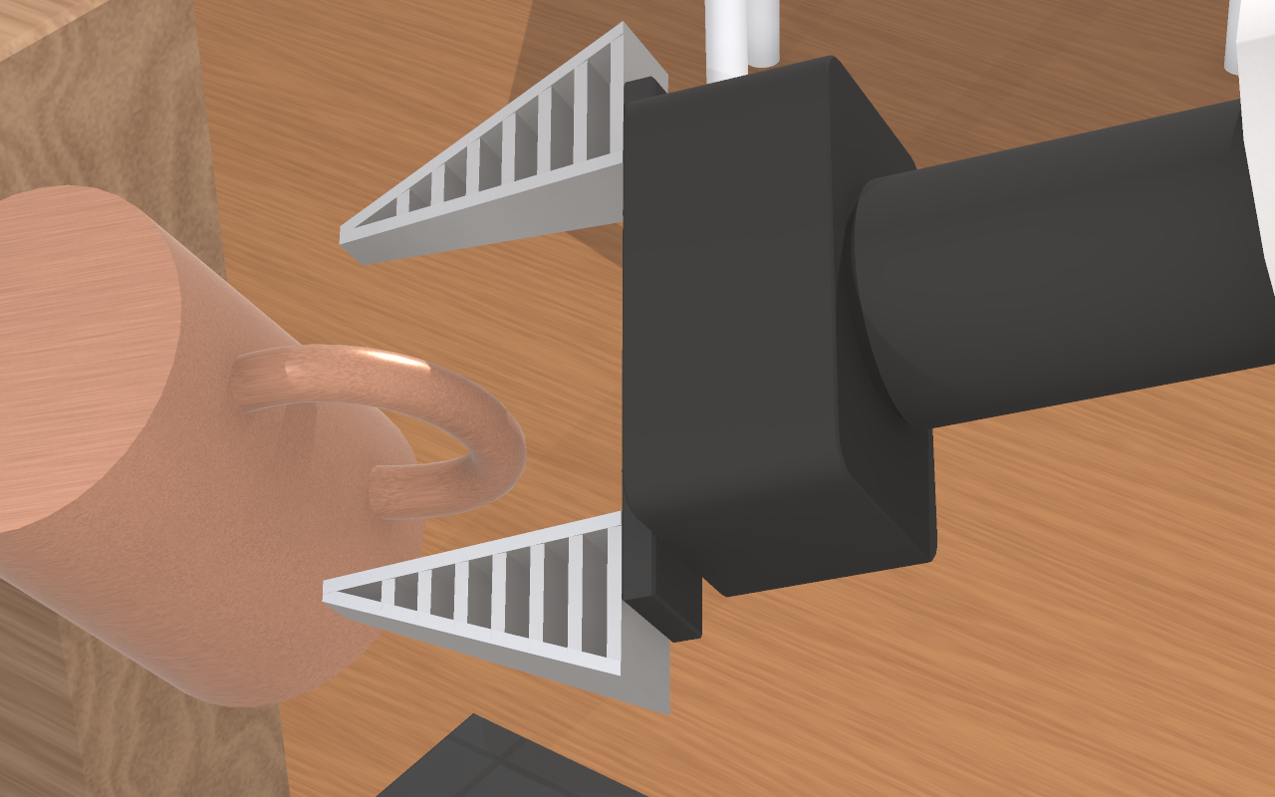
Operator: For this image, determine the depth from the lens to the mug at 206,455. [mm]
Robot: roughly 553 millimetres
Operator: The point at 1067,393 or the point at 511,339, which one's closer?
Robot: the point at 1067,393
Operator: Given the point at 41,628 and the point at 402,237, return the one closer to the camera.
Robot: the point at 402,237
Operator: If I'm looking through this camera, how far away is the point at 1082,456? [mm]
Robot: roughly 2163 millimetres
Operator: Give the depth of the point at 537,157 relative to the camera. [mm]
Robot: roughly 572 millimetres
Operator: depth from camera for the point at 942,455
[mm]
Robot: roughly 2169 millimetres
